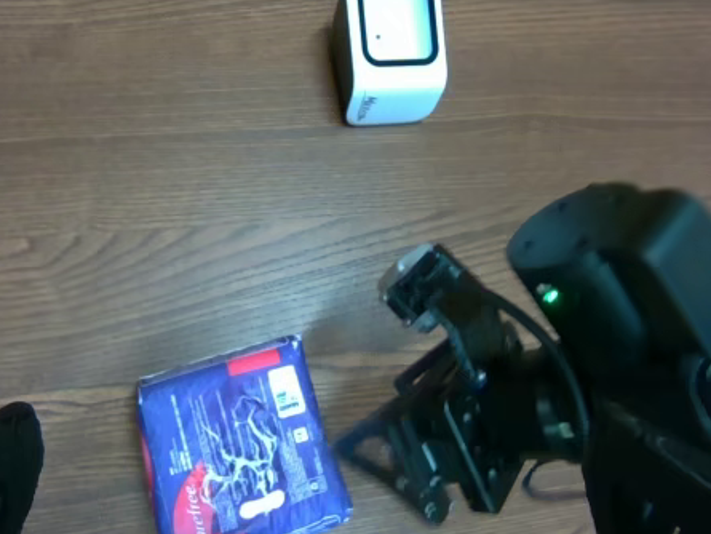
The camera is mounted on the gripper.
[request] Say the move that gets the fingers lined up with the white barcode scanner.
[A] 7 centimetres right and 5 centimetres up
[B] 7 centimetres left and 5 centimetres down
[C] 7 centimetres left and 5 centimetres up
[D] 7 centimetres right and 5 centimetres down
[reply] A
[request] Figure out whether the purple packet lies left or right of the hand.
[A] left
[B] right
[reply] A
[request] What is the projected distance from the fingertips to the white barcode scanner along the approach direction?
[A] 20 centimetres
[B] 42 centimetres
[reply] B
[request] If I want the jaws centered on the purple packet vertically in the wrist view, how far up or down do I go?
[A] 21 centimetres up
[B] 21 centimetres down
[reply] B
